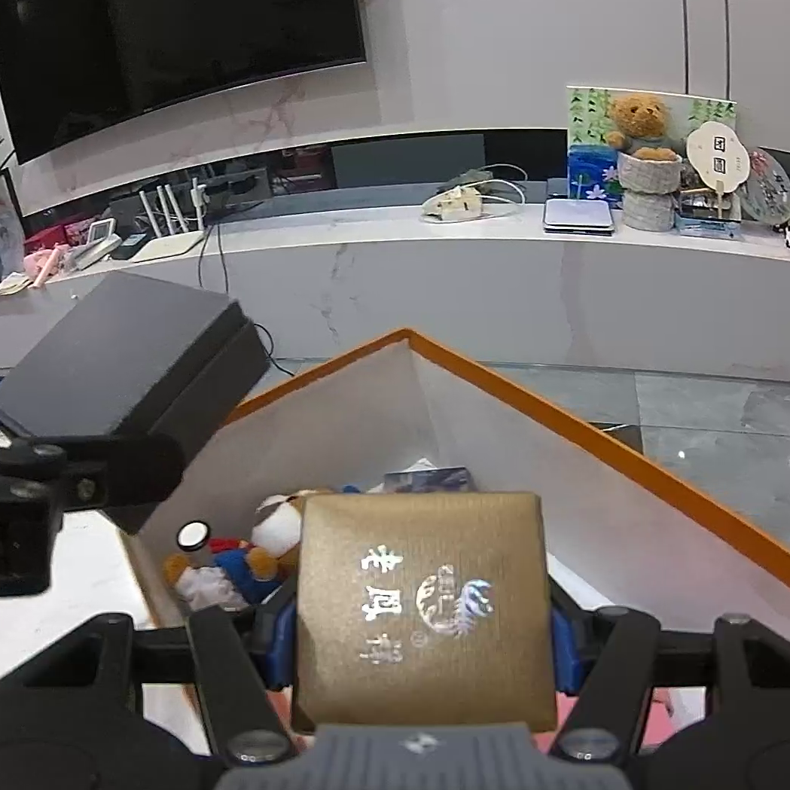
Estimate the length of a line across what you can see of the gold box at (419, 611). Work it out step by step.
True span: about 5.1 cm
Endpoints: (298, 612), (549, 611)
Span in the image = sqrt((549 - 298)^2 + (612 - 611)^2) = 251 px
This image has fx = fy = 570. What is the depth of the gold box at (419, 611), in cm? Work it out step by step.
Distance from the camera = focal length * true span / span in the image = 570 * 5.1 / 251 = 11.6 cm
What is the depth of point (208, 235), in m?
1.320
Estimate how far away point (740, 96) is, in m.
0.939
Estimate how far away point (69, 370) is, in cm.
14.6
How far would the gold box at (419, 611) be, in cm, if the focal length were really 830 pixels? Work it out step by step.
Distance from the camera = focal length * true span / span in the image = 830 * 5.1 / 251 = 16.9 cm
